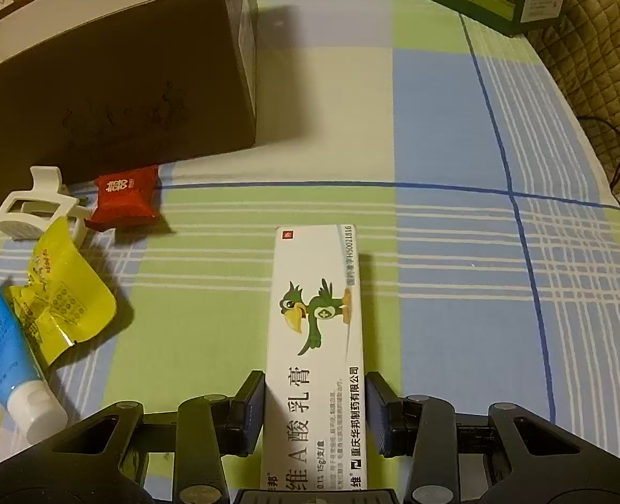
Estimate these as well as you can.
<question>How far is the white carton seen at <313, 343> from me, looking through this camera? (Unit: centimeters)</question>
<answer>14.0</answer>
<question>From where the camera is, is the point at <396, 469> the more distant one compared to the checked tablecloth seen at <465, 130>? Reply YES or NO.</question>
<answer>NO.</answer>
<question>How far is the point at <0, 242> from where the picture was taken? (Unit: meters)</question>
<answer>0.252</answer>
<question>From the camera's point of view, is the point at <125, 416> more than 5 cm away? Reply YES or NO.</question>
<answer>YES.</answer>
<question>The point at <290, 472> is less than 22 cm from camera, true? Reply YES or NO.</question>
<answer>YES.</answer>
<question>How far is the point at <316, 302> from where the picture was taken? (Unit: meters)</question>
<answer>0.150</answer>
